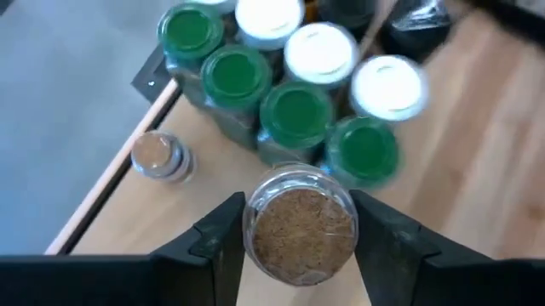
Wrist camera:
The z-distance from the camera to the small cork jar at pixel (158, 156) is 20.7 cm.
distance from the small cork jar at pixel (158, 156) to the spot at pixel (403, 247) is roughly 18.5 cm
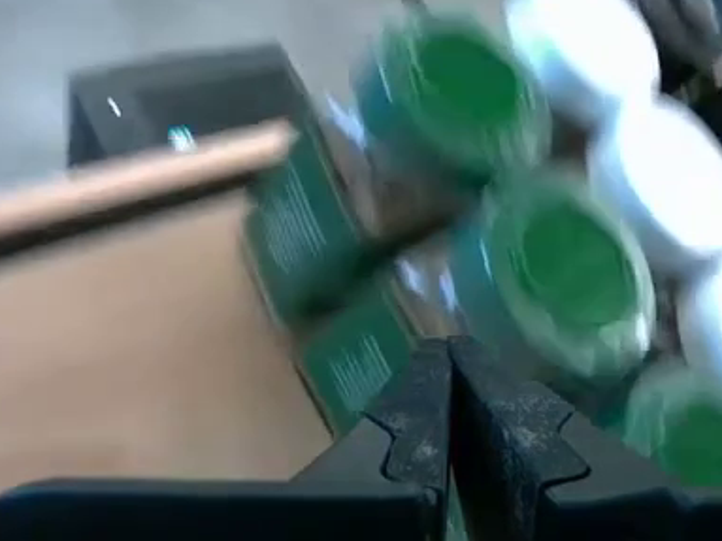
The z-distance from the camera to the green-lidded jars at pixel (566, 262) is 12.3 cm.
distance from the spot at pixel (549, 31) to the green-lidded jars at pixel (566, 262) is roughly 6.8 cm
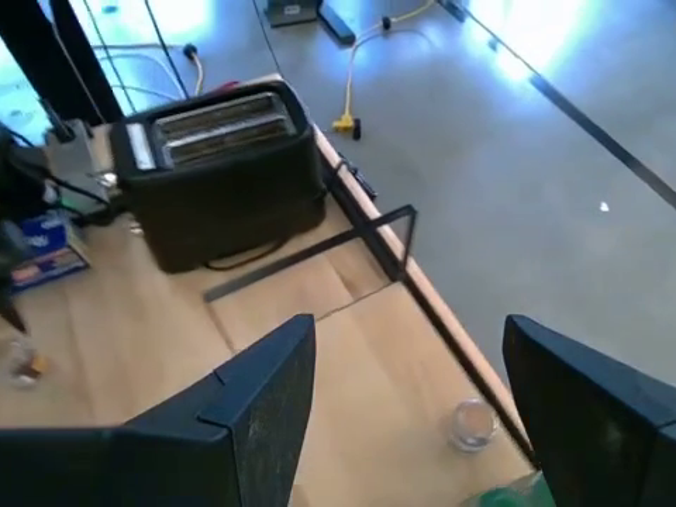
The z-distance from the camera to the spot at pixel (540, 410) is 8.5 cm.
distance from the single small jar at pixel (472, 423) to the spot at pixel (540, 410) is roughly 35.2 cm
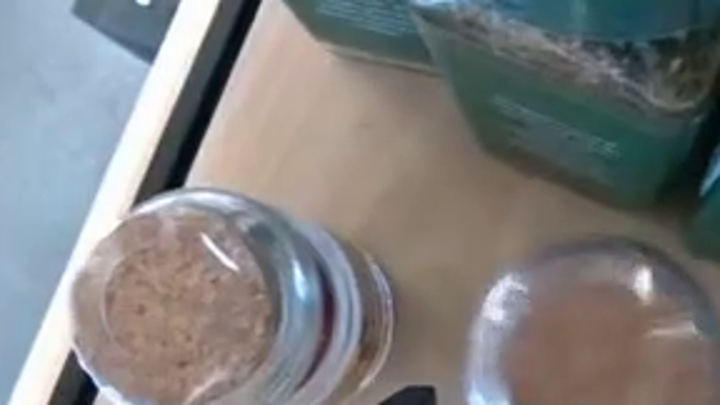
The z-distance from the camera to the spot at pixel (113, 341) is 12.0 cm.
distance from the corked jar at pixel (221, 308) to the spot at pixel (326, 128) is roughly 7.3 cm
